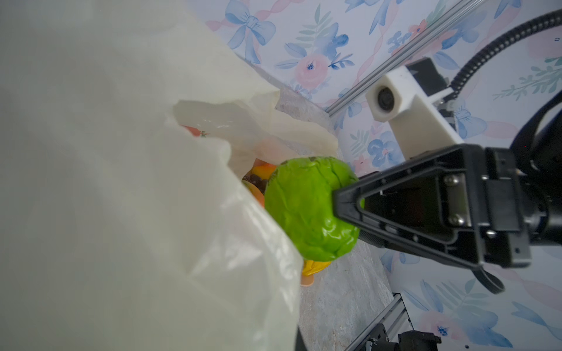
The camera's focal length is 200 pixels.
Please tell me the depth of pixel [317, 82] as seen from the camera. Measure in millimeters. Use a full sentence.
In camera coordinates, pixel [317, 82] has a depth of 766mm.

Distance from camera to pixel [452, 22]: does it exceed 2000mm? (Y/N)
N.

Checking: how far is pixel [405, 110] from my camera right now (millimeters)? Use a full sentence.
The depth of pixel [405, 110] is 164mm.

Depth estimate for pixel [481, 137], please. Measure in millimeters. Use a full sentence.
The z-distance from the camera to pixel [481, 137] is 569mm.

